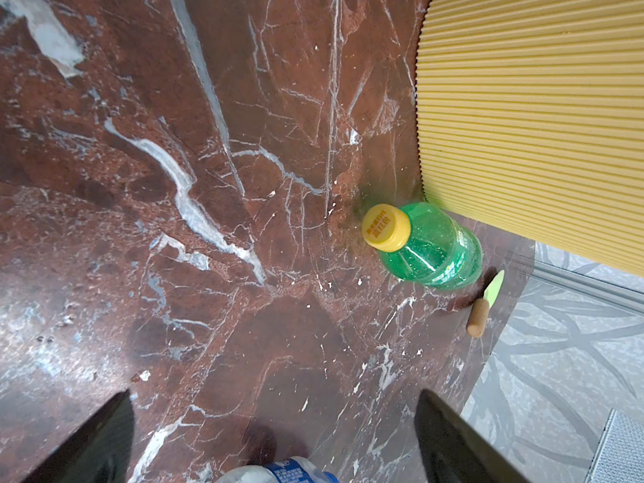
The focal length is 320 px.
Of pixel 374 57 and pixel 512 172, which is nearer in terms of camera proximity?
pixel 374 57

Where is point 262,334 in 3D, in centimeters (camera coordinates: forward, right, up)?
(22.6, -4.4, -6.1)

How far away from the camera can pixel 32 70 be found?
0.096 meters

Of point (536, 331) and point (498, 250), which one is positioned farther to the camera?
point (536, 331)

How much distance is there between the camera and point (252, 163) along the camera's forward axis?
0.582 feet

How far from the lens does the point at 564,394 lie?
2.581ft

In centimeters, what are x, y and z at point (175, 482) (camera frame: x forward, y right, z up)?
(20.6, -9.8, -14.9)

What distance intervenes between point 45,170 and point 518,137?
0.272m

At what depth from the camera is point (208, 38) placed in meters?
0.139

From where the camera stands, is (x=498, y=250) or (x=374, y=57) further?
(x=498, y=250)

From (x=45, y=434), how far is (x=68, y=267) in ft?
0.256

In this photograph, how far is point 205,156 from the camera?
155 millimetres

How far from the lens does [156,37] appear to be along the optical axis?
12.3cm

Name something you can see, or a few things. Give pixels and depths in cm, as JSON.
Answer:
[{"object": "green bottle", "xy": [431, 248], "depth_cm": 25.7}]

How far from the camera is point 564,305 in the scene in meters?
0.872

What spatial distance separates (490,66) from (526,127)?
4.5 cm

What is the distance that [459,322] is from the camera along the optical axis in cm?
56.4

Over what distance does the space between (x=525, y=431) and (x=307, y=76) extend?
86.5 cm
